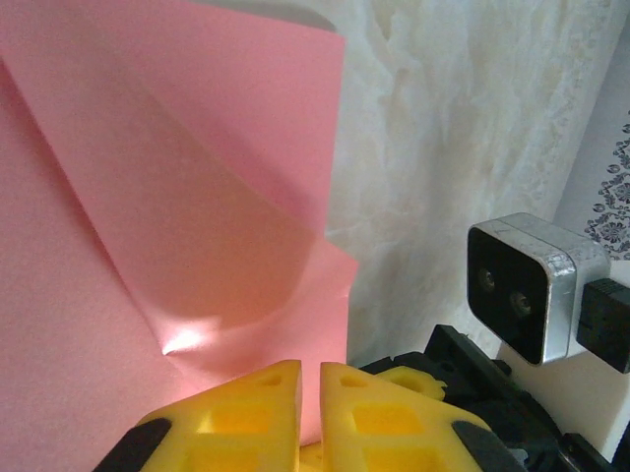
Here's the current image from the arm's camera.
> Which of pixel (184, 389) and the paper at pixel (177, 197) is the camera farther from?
pixel (184, 389)
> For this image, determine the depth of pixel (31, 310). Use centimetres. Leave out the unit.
6.4
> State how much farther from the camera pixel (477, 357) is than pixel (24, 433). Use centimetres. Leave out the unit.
9.4
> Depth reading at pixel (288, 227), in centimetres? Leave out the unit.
9.7
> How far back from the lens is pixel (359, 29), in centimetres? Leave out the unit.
10.6
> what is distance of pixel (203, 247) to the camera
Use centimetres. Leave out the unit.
8.0
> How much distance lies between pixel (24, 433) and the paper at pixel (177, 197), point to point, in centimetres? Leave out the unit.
5.1
